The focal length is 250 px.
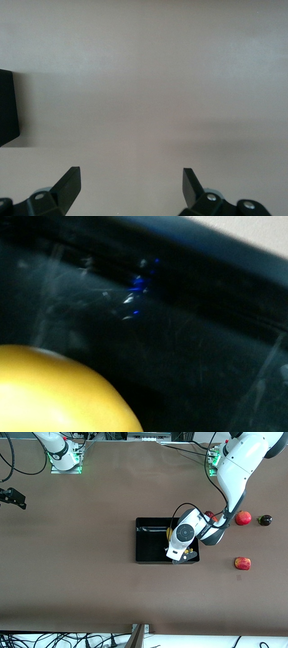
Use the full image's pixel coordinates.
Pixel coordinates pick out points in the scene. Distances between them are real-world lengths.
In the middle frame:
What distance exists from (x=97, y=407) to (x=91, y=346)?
0.191 feet

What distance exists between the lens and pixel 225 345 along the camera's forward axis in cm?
14.2

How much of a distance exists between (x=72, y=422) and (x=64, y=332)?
69 millimetres

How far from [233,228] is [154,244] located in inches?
1.65

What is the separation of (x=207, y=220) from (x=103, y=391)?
101 mm

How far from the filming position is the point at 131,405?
5.88 inches

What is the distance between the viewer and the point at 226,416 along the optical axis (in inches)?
5.97

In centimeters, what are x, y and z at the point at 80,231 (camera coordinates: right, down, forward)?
(-3.4, -4.9, 13.0)

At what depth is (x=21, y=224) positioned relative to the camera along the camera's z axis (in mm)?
128

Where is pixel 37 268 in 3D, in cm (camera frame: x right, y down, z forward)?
(-5.9, -3.1, 13.3)

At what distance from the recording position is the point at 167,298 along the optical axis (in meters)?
0.136

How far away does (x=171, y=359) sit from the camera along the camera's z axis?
143mm

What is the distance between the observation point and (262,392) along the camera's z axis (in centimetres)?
14.9

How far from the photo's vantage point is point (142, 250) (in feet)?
0.436
